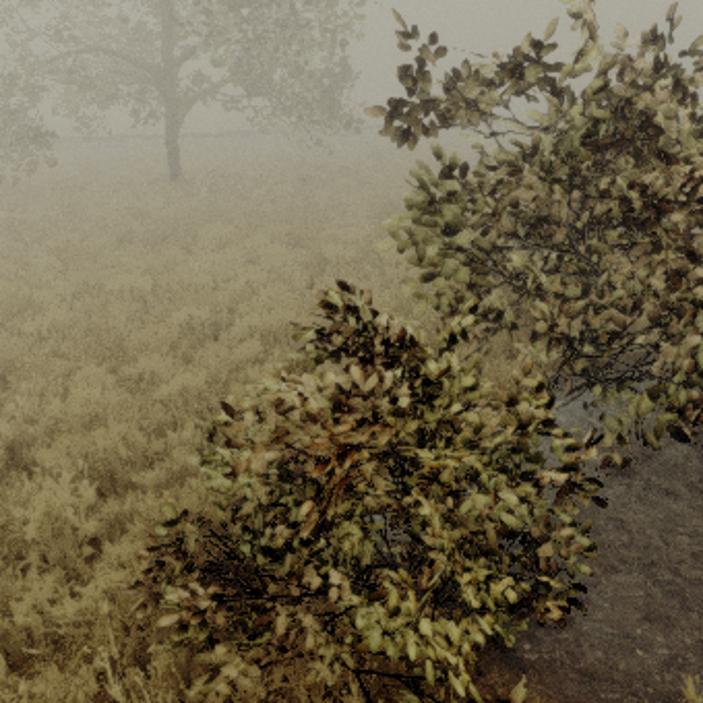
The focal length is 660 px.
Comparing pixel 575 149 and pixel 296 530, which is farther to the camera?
pixel 575 149

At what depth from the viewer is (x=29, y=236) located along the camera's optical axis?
14359mm

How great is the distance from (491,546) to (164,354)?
18.7 ft

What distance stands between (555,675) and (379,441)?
235cm

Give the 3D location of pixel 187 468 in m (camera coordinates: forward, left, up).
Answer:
(5.86, 1.34, -0.97)

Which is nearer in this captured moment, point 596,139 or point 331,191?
point 596,139

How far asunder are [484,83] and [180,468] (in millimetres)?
4003

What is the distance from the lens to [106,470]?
5.80 meters

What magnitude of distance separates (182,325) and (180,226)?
5.00m

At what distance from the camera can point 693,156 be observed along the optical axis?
480 centimetres

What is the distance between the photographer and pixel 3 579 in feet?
14.3

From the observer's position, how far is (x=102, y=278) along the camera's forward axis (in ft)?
35.6

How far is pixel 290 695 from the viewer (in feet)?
12.7

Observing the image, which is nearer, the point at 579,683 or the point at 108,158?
the point at 579,683

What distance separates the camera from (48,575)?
4.63 metres

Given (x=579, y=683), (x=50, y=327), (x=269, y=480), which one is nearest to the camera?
(x=269, y=480)

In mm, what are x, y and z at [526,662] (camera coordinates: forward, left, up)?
(3963, -1070, -1861)

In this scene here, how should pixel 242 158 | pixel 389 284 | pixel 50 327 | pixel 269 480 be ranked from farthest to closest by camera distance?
1. pixel 242 158
2. pixel 389 284
3. pixel 50 327
4. pixel 269 480

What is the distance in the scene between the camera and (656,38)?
4.44m

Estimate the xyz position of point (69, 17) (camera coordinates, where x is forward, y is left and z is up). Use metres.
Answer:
(20.59, 8.29, 10.05)

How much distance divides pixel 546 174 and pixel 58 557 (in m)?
4.41

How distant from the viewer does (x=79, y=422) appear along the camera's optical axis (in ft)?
20.9

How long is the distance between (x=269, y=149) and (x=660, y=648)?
2890 cm
